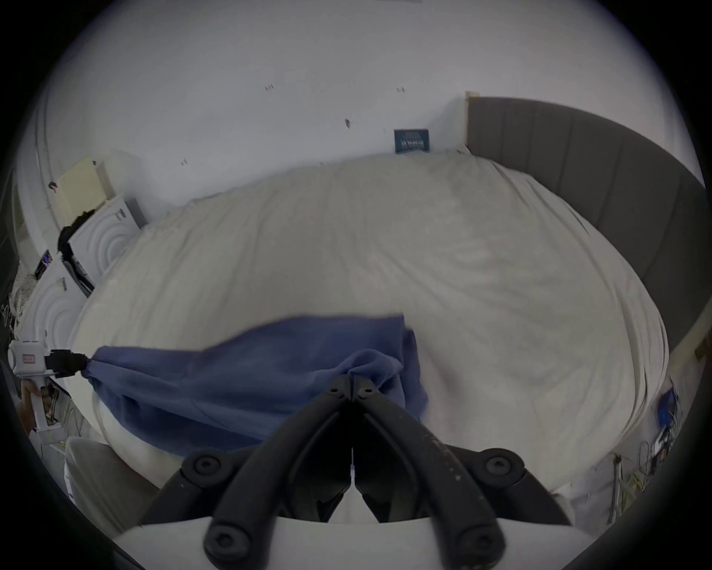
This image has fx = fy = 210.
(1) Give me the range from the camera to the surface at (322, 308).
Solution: I'd estimate 275 mm.
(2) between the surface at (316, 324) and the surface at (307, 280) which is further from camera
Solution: The surface at (307, 280).
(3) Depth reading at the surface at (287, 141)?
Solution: Depth: 873 mm.
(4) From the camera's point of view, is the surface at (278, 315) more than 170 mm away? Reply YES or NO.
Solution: YES
